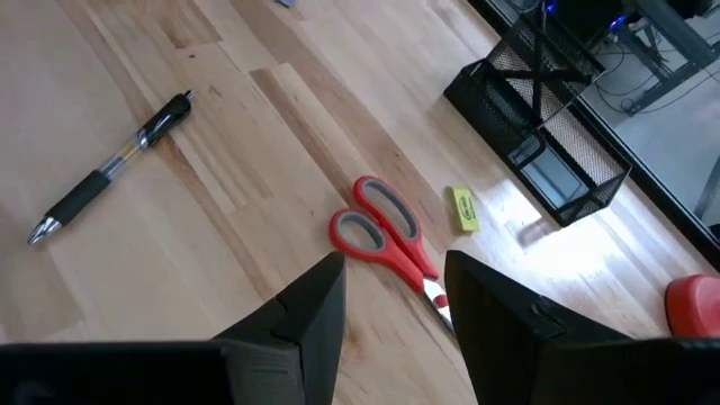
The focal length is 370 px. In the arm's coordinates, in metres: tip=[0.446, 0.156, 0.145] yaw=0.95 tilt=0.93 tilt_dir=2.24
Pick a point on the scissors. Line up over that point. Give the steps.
Scissors: pixel (388, 239)
Where the gripper would land: (301, 342)
Gap right in the image ≈ 0.061 m
Gap up in the image ≈ 0.079 m
Image right, in the arm's axes = (cos(yaw), sin(yaw)) = (cos(0.95), sin(0.95)) = (0.582, 0.813)
Image up, in the arm's axes = (-sin(yaw), cos(yaw)) = (-0.813, 0.582)
Move = gap right × image right + gap up × image up = 0.061 × (0.582, 0.813) + 0.079 × (-0.813, 0.582) = (-0.029, 0.096) m
Goal = tip + move = (0.446, 0.156) + (-0.029, 0.096) = (0.417, 0.252) m
Distance to move = √((-0.029)² + 0.096²) = 0.100 m
Lined up before moving (within 0.02 m)? 0.100 ≥ 0.02, so no
